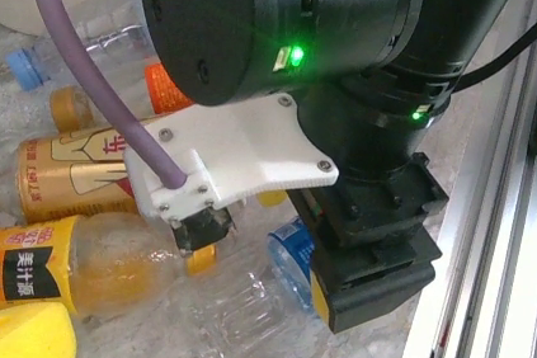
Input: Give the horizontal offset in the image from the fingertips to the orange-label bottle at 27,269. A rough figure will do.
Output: Left 16 centimetres.
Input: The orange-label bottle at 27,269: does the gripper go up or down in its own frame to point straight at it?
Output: Down.
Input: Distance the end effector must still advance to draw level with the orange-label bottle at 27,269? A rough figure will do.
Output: Around 15 centimetres.
